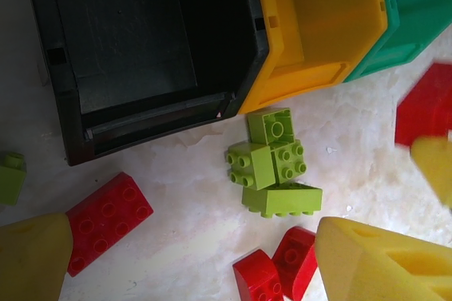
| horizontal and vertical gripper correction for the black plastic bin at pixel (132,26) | Left: 44mm and up: 31mm |
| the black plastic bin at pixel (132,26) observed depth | 226mm |
